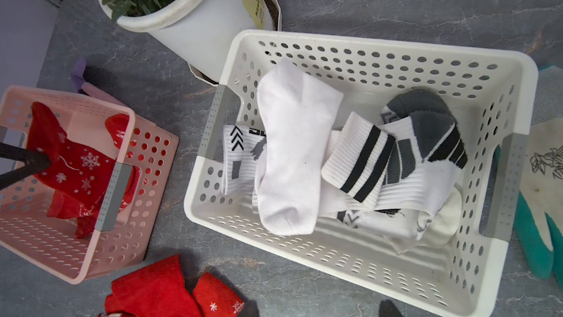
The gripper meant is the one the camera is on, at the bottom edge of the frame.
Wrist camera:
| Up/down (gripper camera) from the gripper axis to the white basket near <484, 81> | up |
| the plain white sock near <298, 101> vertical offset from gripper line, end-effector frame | 5 centimeters up |
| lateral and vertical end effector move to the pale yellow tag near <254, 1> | 8 centimeters to the left / 15 centimeters up |
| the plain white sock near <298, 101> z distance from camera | 25 centimeters |
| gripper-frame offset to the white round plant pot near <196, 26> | 13 centimeters to the left / 12 centimeters up / 22 centimeters forward |
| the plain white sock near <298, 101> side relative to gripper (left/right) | left |
